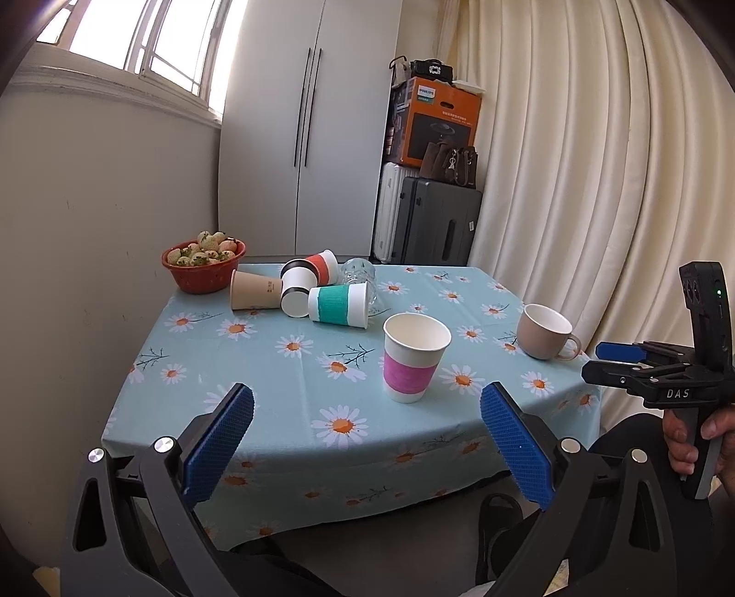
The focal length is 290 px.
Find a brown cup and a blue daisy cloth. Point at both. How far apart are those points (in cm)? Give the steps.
Brown cup: at (255, 290), depth ≈ 44.6 cm
Blue daisy cloth: at (299, 368), depth ≈ 36.6 cm
Offset across the image ≈ 14.4 cm
Depth offset = 44.6 − 36.6 = 8.0 cm
Straight-line distance = √(offset across the image² + depth offset²) = √(14.4² + 8.0²) = 16.5 cm
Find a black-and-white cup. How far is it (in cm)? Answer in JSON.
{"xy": [297, 290], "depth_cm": 44.5}
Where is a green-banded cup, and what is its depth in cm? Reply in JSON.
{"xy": [339, 306], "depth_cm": 43.3}
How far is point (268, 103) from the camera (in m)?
1.259
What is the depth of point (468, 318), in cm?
54.1
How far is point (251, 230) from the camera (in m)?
1.630
